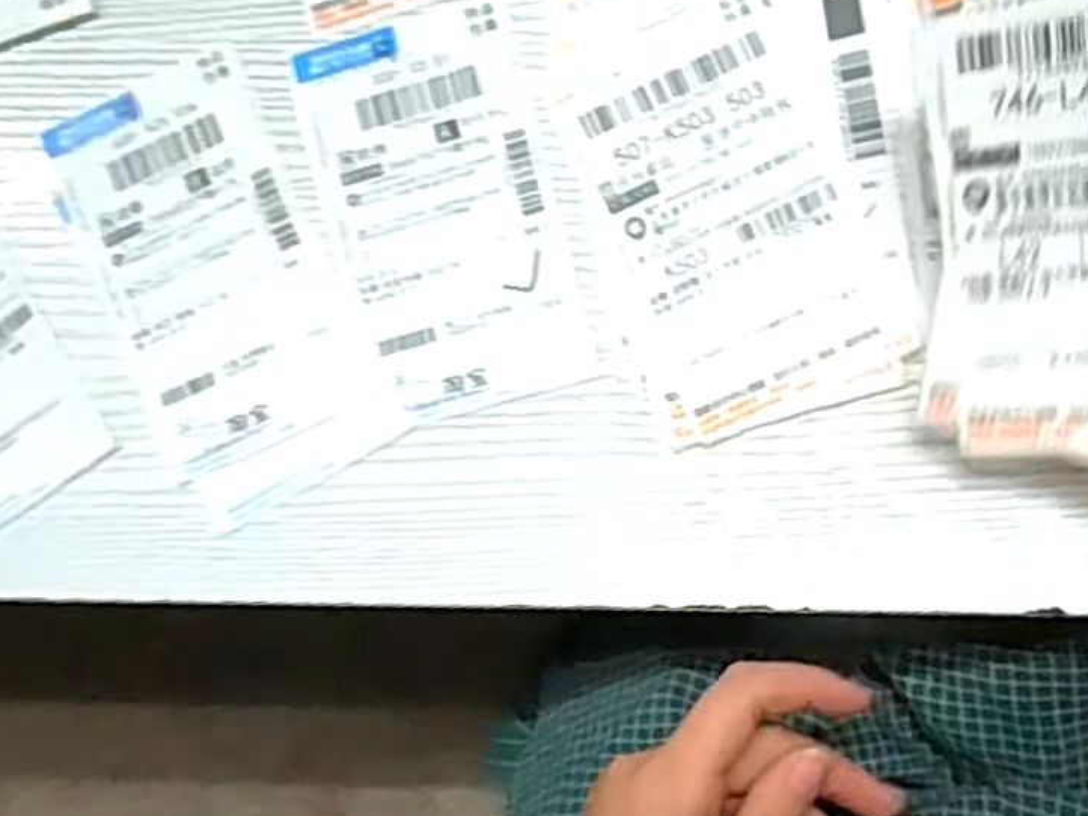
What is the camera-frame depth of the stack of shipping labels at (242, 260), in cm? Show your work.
Edges: (121, 91), (305, 488)
True span across the line of sight: about 14.6 cm
Span in pixels = sqrt((305 - 121)^2 + (488 - 91)^2) = 438 px
Focal length: about 1060 px
Depth = focal length * true span / span in pixels = 1060 * 14.6 / 438 = 35.3 cm
